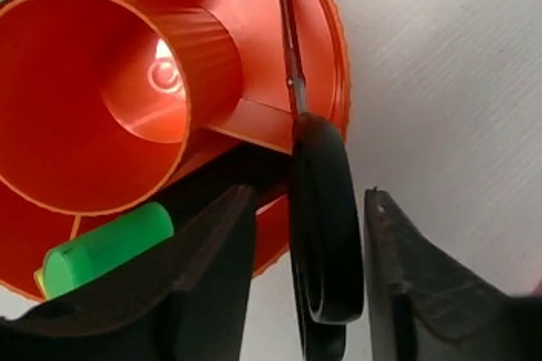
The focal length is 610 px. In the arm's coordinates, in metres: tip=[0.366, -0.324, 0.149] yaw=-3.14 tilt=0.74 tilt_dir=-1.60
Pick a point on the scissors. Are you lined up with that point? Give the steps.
Scissors: at (326, 234)
Where the gripper would land, going straight down: (307, 201)
Gap right in the image ≈ 0.004 m
Gap up in the image ≈ -0.005 m
Image right, in the arm's axes = (cos(yaw), sin(yaw)) = (cos(-3.14), sin(-3.14)) = (-1.000, -0.002)
Image up, in the arm's axes = (-sin(yaw), cos(yaw)) = (0.002, -1.000)
Move = gap right · image right + gap up · image up = 0.004 · (-1.000, -0.002) + (-0.005) · (0.002, -1.000) = (-0.004, 0.005) m
Goal = tip + move = (0.366, -0.324) + (-0.004, 0.005) = (0.362, -0.319) m
Length of the move = √((-0.004)² + 0.005²) = 0.006 m
Lined up (within 0.02 m)? 0.006 < 0.02, so yes
